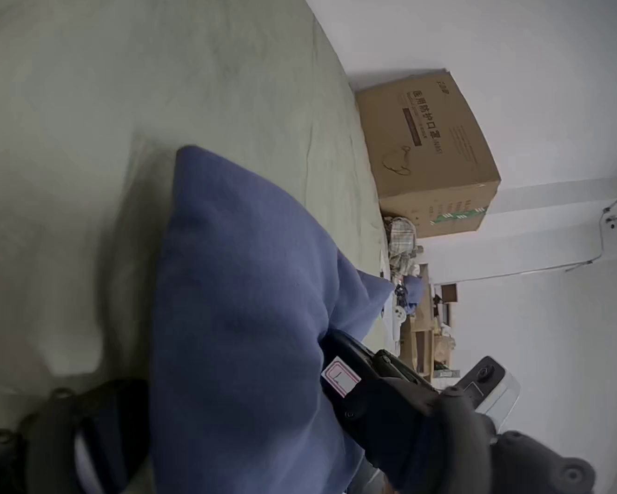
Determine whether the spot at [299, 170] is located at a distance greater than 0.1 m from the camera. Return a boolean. true
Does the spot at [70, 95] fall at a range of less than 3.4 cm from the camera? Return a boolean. false
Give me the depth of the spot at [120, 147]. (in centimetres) The spot at [120, 147] sits about 7.5 cm away.
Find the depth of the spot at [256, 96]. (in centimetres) The spot at [256, 96] sits about 18.3 cm away.
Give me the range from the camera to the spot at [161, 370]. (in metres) Approximately 0.064 m.
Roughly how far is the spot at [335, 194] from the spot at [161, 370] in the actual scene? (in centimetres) Estimated: 31.2 cm.
